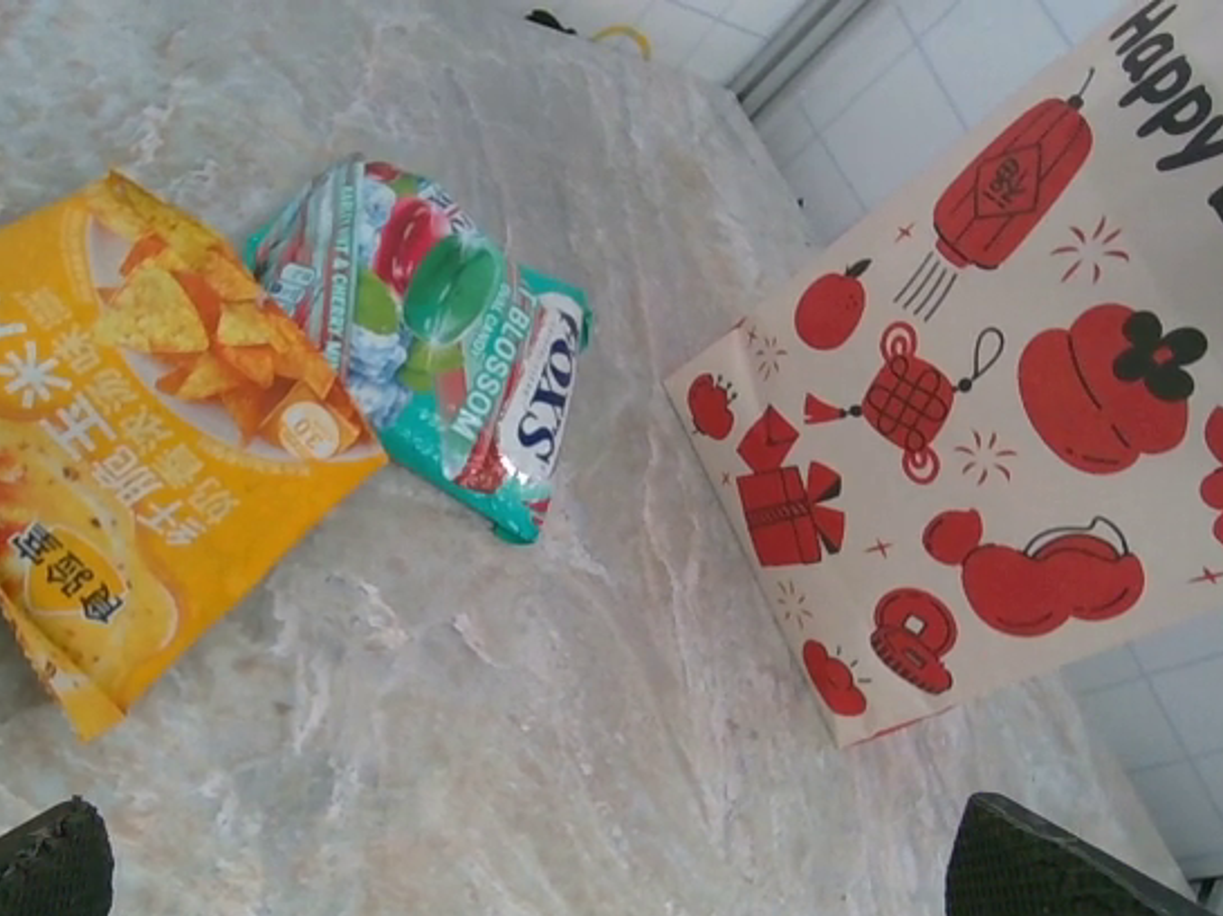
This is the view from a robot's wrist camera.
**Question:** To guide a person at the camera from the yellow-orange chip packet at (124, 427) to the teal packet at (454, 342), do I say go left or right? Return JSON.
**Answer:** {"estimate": "right"}

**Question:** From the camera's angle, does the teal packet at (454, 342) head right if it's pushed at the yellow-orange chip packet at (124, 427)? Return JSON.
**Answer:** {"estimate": "no"}

